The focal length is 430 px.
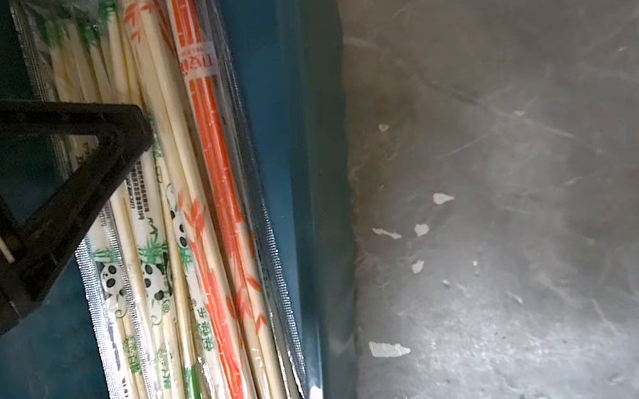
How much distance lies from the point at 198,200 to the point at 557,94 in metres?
0.13

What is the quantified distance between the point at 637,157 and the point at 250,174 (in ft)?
0.42

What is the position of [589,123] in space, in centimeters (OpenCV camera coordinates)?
(8.0, -2.1, 14.0)

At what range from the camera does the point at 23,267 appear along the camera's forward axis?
12.4 cm

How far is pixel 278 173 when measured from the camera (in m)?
0.18

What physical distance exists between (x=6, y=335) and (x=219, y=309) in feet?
0.33

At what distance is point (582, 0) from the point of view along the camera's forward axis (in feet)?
0.45

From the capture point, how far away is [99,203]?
14.1cm

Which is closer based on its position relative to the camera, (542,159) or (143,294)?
(542,159)

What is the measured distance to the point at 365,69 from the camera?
16.0cm

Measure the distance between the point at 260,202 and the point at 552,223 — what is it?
104 millimetres

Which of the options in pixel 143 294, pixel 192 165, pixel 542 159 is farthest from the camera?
pixel 143 294

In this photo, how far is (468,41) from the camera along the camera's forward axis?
14.8cm

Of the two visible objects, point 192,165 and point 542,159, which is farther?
point 192,165

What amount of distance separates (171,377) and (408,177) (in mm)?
136

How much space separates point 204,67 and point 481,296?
0.13 meters

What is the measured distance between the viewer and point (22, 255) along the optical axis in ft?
0.42

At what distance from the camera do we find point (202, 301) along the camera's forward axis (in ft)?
0.57

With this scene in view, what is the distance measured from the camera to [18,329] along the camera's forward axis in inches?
7.08

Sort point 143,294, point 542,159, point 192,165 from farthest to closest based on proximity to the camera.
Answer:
point 143,294, point 192,165, point 542,159

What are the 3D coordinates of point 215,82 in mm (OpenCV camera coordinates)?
(-41, -42, 168)

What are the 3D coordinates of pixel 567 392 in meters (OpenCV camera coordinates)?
(0.084, 0.062, 0.154)

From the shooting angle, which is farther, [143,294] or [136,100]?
[143,294]
